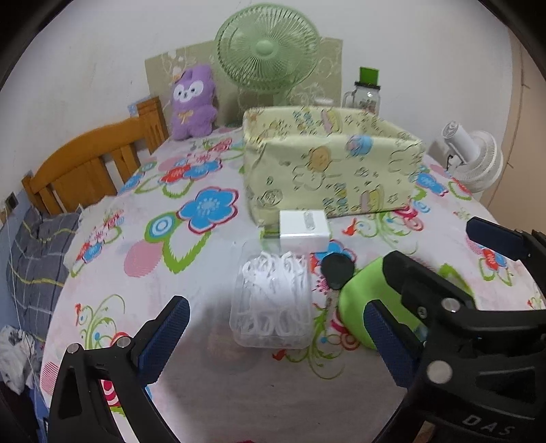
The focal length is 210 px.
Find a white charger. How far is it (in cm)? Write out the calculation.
Location: (304, 231)
Edges: (279, 232), (330, 232)
Apparent size = 330 - 279 = 51 px
Actual size ~ 4.6 cm
Distance = focal length * actual size / apparent size = 210 * 4.6 / 51 = 18.9 cm
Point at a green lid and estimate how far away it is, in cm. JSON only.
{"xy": [368, 74], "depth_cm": 37.0}
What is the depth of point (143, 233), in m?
0.233
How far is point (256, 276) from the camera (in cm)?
16.4
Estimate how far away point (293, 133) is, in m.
0.288
